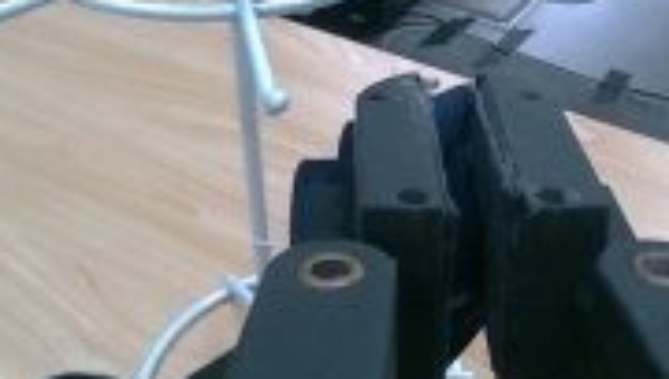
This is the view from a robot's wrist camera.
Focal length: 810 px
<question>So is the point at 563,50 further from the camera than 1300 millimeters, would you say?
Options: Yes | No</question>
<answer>Yes</answer>
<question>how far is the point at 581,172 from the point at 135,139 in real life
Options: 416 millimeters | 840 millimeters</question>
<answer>416 millimeters</answer>
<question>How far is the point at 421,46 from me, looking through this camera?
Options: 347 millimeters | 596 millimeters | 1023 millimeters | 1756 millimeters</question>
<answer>1756 millimeters</answer>
